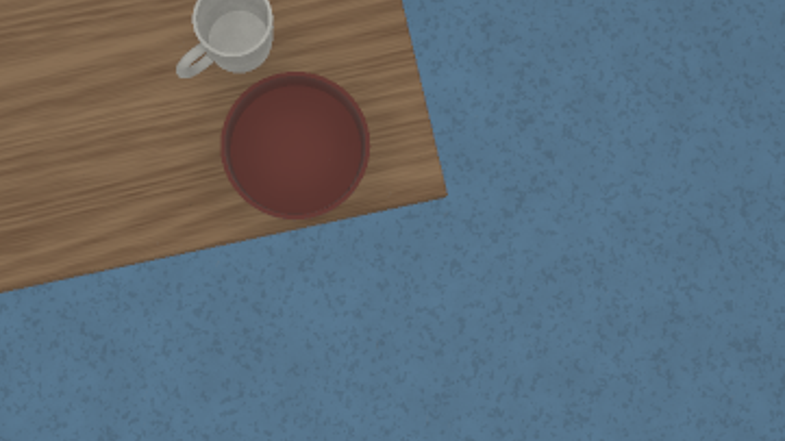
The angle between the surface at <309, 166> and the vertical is 90°.
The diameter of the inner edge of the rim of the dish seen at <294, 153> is 134 mm.
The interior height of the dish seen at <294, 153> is 28 mm.
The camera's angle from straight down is 7°.
